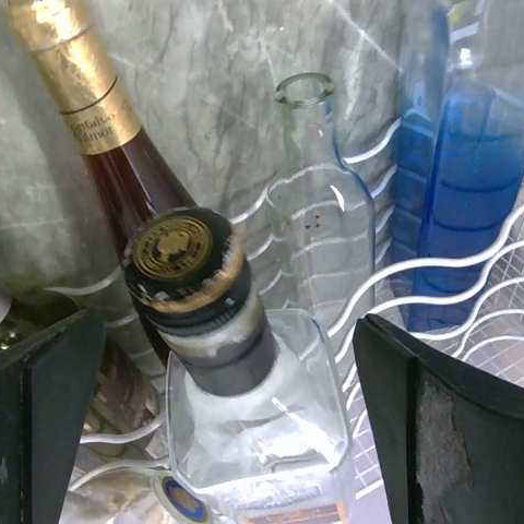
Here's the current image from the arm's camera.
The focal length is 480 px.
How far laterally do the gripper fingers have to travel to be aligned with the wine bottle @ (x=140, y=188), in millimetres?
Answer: Probably 43 millimetres left.
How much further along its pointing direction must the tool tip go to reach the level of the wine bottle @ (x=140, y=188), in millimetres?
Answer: The wine bottle @ (x=140, y=188): 82 millimetres.
